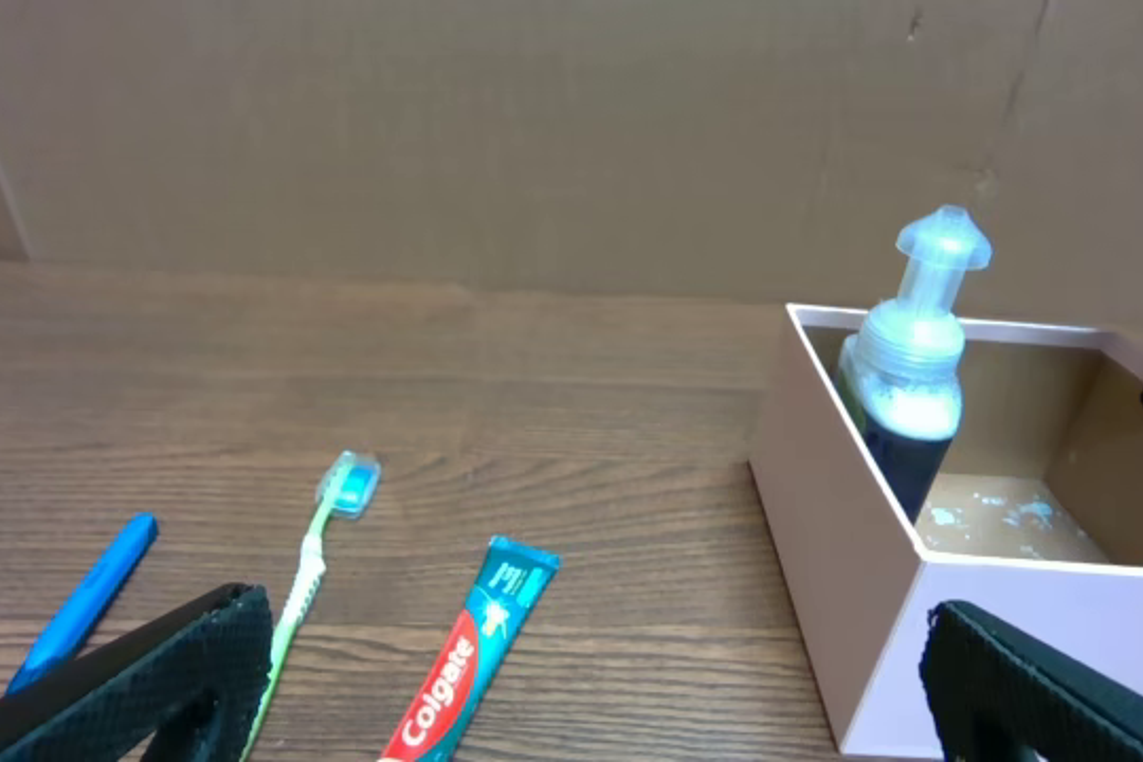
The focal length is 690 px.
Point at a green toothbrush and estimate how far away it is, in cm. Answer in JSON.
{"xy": [350, 479], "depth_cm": 35.8}
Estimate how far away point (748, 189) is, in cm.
57.7
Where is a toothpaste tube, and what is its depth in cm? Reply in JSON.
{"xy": [519, 568], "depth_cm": 31.5}
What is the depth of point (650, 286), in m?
0.621
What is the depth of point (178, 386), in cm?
43.7
